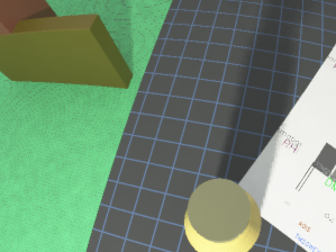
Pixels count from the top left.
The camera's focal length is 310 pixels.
**Looking at this photo, what's the depth of the bottle seen at (222, 220)?**
137 millimetres

**Can you tell how far point (328, 185) is from the camera?**
258 millimetres

**Distance, the bottle seen at (222, 220) to point (70, 50)?**
1280 millimetres

**what depth is point (70, 50) at**
1278 millimetres

**How far is point (17, 90) from me, looking through this camera?**
1699 millimetres

**Looking at this photo, what's the depth of point (261, 178)?**
275 millimetres

**In this picture, how far from the camera is point (189, 143)?**
305 millimetres

**does point (53, 165) exceed 1000 millimetres in distance from the camera**
Yes

